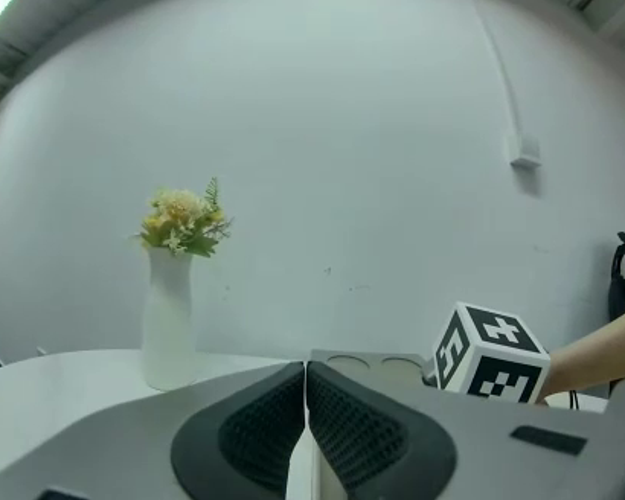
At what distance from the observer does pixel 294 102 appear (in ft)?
1.789

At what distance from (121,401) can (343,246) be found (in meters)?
0.515

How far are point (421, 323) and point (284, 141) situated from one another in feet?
1.834

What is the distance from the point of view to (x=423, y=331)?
50.0 cm

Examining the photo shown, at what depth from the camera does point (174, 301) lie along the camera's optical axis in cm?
32.7

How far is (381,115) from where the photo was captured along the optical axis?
20.62 inches

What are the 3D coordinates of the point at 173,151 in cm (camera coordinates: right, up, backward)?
(-40.3, 28.8, -57.5)

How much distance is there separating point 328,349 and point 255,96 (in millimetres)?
691

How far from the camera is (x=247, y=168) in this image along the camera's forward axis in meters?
0.551

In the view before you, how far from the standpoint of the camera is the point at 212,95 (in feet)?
1.872

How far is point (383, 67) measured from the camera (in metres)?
0.526

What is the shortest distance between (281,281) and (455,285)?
1.366 feet

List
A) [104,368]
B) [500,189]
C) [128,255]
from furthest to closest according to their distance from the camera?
[128,255], [500,189], [104,368]

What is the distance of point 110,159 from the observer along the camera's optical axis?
603mm

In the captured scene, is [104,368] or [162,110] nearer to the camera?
[104,368]

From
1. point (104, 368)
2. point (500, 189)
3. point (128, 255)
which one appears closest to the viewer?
point (104, 368)

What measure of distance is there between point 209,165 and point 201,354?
47.5cm

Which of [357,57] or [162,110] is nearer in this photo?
[357,57]

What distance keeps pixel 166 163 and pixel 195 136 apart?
11.7cm

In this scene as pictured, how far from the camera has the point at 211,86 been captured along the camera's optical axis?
22.56 inches

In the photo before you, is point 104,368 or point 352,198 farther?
point 352,198

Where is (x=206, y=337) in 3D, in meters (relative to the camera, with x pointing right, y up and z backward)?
(-0.277, -0.230, -0.545)

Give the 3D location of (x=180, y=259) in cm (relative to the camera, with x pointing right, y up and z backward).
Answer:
(-20.5, -1.5, -32.6)
